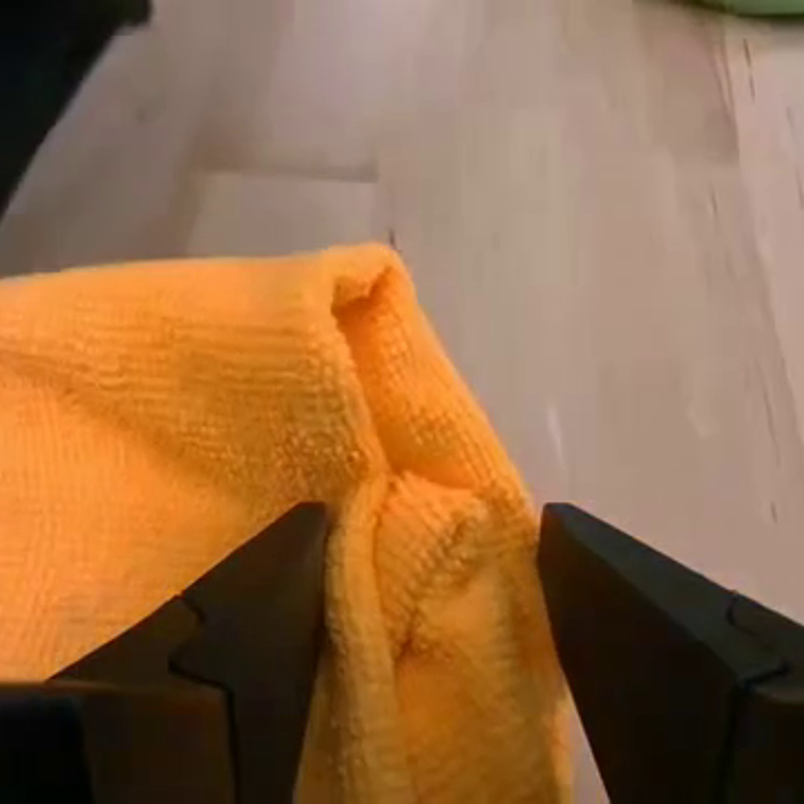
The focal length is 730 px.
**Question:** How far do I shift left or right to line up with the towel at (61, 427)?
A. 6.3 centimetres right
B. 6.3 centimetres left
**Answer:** B

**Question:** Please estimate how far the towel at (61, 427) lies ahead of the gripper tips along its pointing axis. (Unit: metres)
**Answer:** 0.016 metres

